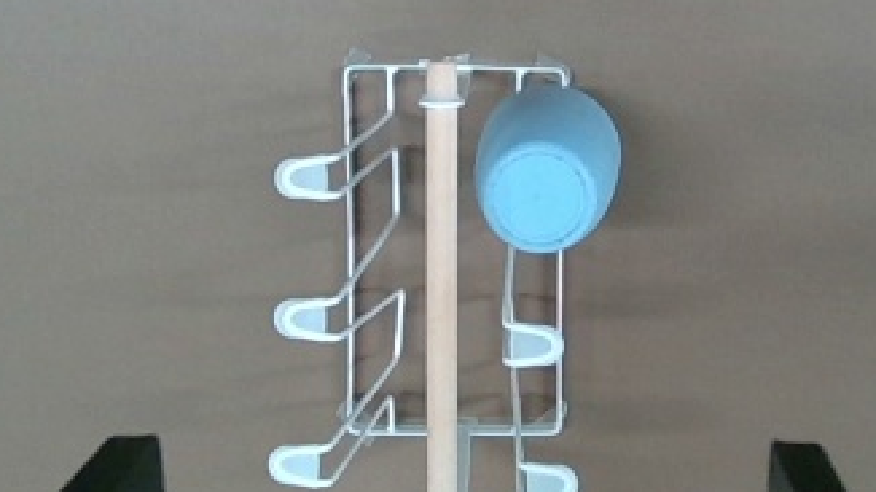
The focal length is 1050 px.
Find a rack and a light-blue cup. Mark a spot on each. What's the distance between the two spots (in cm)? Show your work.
Rack: pixel (315, 315), depth ≈ 49.0 cm
Light-blue cup: pixel (549, 159), depth ≈ 47.5 cm
Gap in the image plane ≈ 13.2 cm
Depth gap = 49.0 − 47.5 = 1.5 cm
Distance = √(gap in the image plane² + depth gap²) = √(13.2² + 1.5²) = 13.3 cm
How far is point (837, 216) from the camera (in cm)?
64.7
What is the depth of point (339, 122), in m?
0.634
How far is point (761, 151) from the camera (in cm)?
64.1
